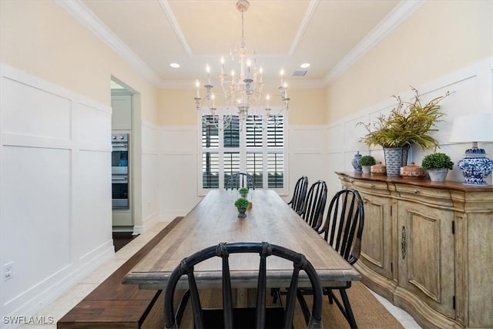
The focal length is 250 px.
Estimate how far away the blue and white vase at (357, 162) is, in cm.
339.6
